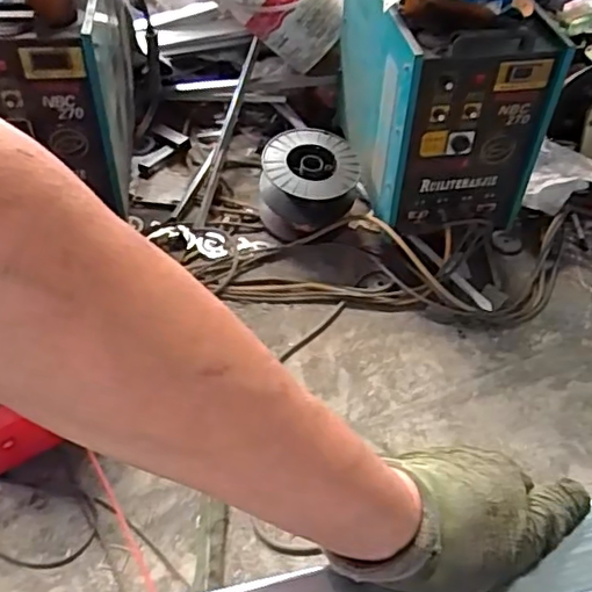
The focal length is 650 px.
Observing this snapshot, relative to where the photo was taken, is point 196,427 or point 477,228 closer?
point 196,427

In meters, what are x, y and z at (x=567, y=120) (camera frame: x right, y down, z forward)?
(0.767, -0.498, 1.796)

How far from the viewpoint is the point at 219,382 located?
0.274 meters

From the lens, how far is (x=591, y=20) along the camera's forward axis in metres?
2.386

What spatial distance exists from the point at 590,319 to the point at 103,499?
3.931 ft

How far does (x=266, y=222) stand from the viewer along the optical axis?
1.760m

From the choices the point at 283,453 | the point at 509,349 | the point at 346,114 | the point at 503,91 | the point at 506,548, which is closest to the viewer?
the point at 283,453

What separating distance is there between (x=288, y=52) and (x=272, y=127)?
240 mm

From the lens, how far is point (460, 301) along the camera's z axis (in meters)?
1.611

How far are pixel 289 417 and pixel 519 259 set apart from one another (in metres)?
1.550

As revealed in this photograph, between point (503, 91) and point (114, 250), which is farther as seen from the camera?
point (503, 91)

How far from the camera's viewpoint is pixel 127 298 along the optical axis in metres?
0.241

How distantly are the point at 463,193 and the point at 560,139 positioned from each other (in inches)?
16.58

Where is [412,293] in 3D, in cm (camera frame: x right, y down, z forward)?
(29.3, -0.9, 163.3)

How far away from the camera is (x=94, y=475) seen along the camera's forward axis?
1331mm

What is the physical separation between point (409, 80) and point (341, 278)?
52.3cm

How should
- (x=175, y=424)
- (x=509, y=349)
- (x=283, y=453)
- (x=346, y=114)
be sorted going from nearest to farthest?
1. (x=175, y=424)
2. (x=283, y=453)
3. (x=509, y=349)
4. (x=346, y=114)

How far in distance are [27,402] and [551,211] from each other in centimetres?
169.5

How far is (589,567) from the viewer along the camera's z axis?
39.5cm

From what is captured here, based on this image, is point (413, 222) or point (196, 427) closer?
point (196, 427)

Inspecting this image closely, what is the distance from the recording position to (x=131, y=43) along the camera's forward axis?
75.74 inches

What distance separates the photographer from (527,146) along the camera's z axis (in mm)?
1486

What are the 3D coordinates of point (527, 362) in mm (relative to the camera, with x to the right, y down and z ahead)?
(550, 156, 1552)
